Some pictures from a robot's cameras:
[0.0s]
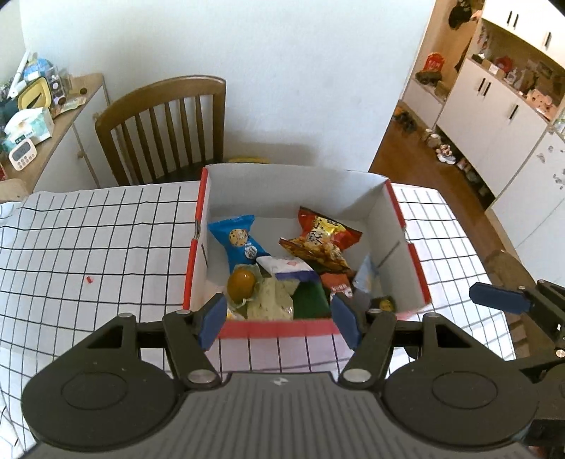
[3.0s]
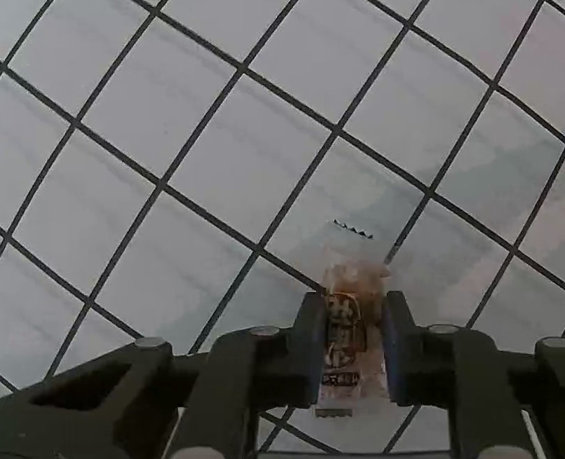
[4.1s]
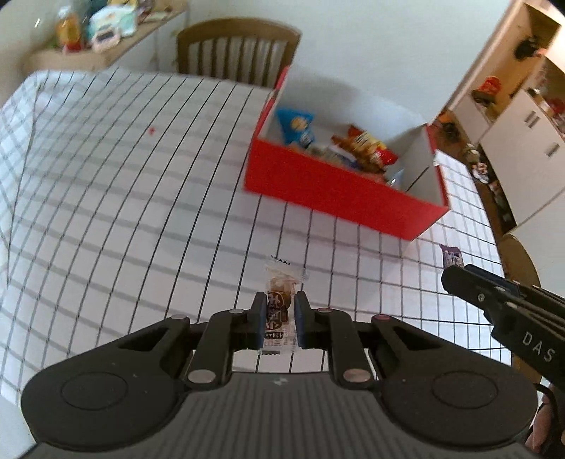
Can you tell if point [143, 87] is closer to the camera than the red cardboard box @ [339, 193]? No
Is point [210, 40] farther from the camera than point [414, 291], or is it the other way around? Point [210, 40]
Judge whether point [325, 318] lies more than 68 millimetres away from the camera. Yes
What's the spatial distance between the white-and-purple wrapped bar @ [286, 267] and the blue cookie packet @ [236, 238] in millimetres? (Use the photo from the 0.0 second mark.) 83 millimetres
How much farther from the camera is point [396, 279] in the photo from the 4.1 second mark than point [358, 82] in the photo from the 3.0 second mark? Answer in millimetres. 191 millimetres
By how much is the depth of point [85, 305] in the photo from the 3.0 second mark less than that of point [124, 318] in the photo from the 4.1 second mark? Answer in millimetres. 92 millimetres
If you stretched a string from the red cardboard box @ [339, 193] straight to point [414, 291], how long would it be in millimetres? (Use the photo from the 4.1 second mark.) 193 millimetres
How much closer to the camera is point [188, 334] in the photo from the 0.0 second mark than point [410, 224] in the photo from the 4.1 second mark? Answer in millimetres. 278 millimetres
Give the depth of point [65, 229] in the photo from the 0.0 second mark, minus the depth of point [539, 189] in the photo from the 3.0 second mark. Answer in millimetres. 201 millimetres
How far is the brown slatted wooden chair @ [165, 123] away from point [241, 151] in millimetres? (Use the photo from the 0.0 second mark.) 450 millimetres
